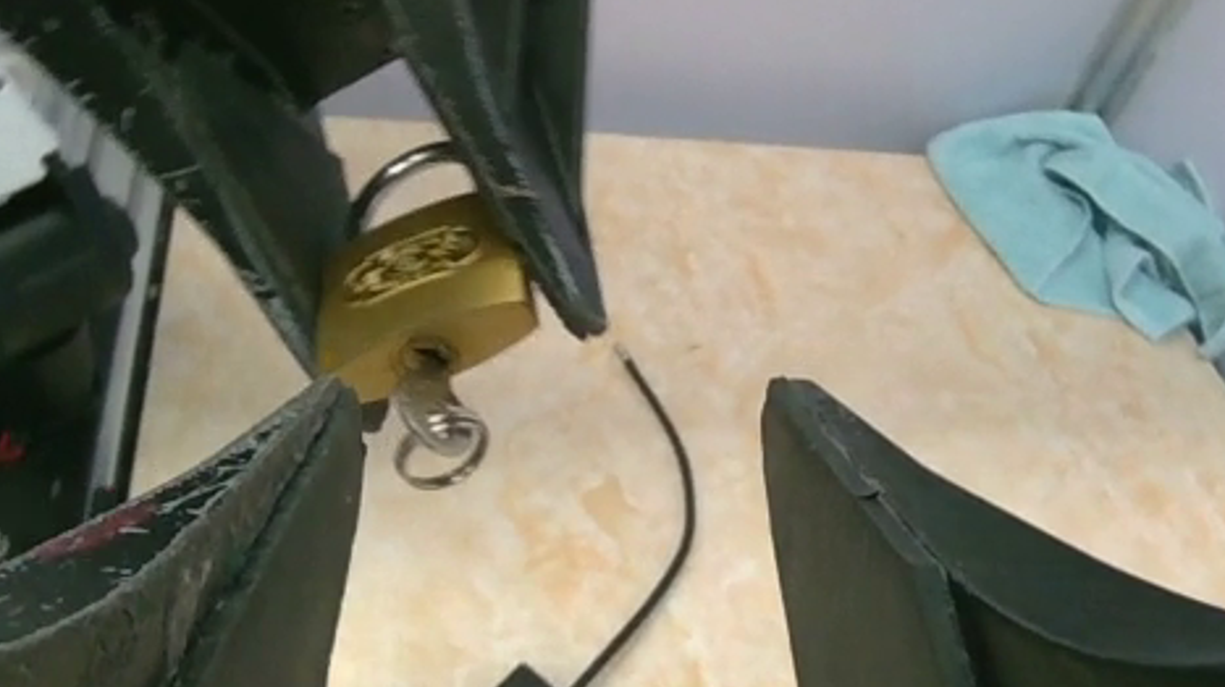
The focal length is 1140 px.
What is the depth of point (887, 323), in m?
0.760
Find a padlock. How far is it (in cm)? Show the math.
Position in the image: (423, 294)
Endpoints: (315, 334), (497, 225)
Size in the image = sqrt((497 - 315)^2 + (334 - 225)^2) = 212 px
Actual size: about 3.5 cm
Distance from the camera = focal length * actual size / size in the image = 1140 * 3.5 / 212 = 18.8 cm
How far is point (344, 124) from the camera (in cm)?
82.0
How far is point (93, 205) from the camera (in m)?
0.497
